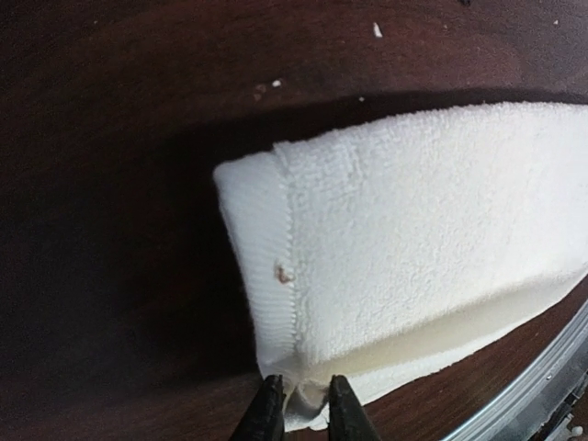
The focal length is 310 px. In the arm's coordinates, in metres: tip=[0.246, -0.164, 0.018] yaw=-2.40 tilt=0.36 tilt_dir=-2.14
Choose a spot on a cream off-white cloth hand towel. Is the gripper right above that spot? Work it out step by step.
Cream off-white cloth hand towel: pixel (399, 241)
Spot straight below the gripper: (304, 390)
Gap right in the picture ~ 0.035 m
Gap up in the picture ~ 0.045 m
Picture right, in the arm's axes = (cos(yaw), sin(yaw)) = (cos(-2.40), sin(-2.40)) = (-0.737, -0.675)
Picture up, in the arm's axes = (-sin(yaw), cos(yaw)) = (0.675, -0.737)
Move = gap right * picture right + gap up * picture up = 0.035 * (-0.737, -0.675) + 0.045 * (0.675, -0.737) = (0.005, -0.057) m
New position = tip + move = (0.246, -0.164) + (0.005, -0.057) = (0.251, -0.221) m
Distance to move = sqrt(0.005**2 + (-0.057)**2) = 0.057 m
Lined up (within 0.02 m)? 0.057 >= 0.02, so no
